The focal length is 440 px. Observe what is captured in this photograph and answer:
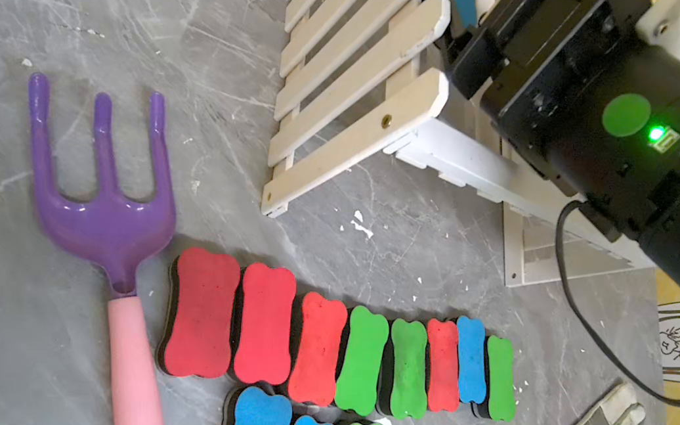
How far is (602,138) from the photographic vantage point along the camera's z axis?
0.169 metres

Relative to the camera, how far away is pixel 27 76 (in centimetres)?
25.7

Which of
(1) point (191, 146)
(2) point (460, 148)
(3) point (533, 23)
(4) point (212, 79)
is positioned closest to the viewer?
(3) point (533, 23)

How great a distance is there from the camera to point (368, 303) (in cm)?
35.7

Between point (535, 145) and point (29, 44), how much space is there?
27.9 cm

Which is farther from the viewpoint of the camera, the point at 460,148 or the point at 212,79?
the point at 212,79

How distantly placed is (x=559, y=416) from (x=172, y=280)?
1.439 ft

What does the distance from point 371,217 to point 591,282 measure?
1.237ft

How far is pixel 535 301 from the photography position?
495mm

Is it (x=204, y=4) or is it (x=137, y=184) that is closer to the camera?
(x=137, y=184)

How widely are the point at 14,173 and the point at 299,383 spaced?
0.657 ft

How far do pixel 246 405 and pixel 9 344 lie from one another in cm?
12.8

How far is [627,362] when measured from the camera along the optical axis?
589 mm

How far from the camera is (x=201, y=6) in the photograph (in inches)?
13.20

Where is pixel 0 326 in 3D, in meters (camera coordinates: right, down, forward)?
(-0.172, 0.055, 0.218)

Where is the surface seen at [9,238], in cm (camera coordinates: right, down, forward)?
(-17.3, 1.3, 23.1)

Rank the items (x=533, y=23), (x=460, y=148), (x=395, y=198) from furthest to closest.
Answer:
(x=395, y=198) → (x=460, y=148) → (x=533, y=23)

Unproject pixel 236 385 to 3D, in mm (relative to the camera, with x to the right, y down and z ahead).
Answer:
(-68, 108, 280)

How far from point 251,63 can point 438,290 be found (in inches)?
9.60

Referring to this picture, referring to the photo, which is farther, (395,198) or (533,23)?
(395,198)

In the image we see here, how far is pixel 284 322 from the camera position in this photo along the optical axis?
0.289 meters

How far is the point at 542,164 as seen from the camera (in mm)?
207

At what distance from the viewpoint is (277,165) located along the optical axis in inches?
12.75
